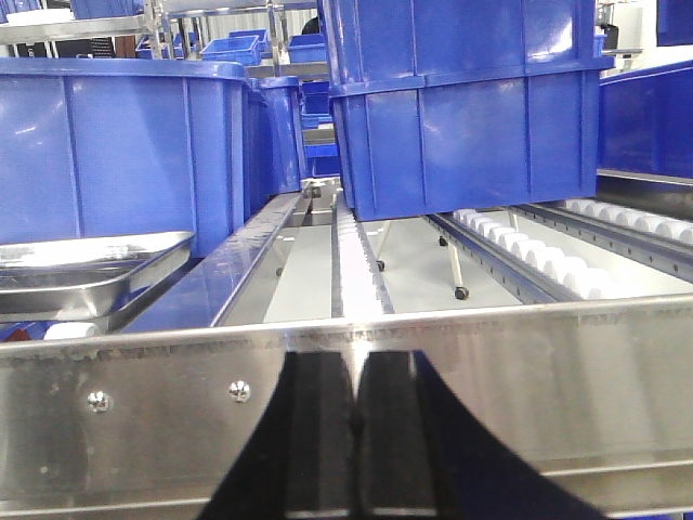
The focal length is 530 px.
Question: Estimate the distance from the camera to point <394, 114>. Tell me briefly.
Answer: The picture puts point <394, 114> at a depth of 671 millimetres.

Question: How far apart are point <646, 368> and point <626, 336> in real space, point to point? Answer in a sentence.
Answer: Measured in 3D, the distance from point <646, 368> to point <626, 336> is 17 millimetres.

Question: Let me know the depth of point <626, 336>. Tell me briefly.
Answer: In camera coordinates, point <626, 336> has a depth of 224 millimetres.

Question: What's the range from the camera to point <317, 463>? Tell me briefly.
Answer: Point <317, 463> is at a depth of 79 millimetres.

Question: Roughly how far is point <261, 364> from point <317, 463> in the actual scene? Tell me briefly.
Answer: The straight-line distance between point <261, 364> and point <317, 463> is 144 millimetres.

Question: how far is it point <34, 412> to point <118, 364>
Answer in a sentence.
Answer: A string stretched from point <34, 412> to point <118, 364> would measure 36 millimetres.

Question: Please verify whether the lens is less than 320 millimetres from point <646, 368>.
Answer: yes

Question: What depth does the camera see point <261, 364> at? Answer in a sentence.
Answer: From where the picture was taken, point <261, 364> is about 218 millimetres away.

